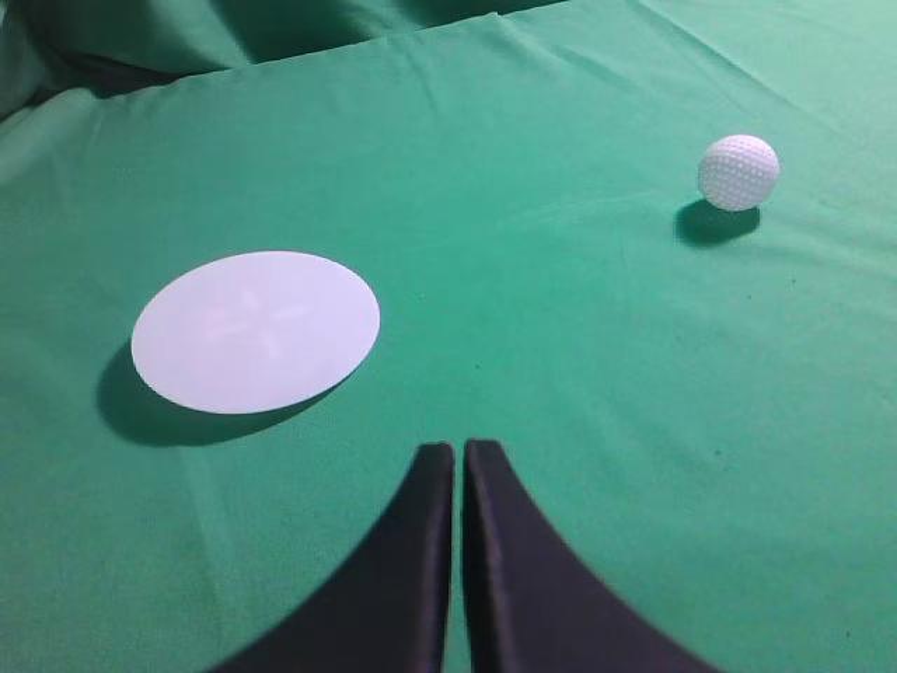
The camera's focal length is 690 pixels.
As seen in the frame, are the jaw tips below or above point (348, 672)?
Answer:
The jaw tips appear above point (348, 672) in the frame.
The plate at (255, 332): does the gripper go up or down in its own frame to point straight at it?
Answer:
It's down in the gripper's frame.
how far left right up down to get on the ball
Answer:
Translate 14.6 centimeters right and 1.2 centimeters up.
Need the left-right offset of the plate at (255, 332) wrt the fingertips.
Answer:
I'd say 9.9 centimeters left.
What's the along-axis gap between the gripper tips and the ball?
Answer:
26.1 centimeters or so.
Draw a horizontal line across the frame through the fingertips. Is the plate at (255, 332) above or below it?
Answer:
The plate at (255, 332) appears above the fingertips in the frame.
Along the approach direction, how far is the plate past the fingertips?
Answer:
Around 21.2 centimeters forward.
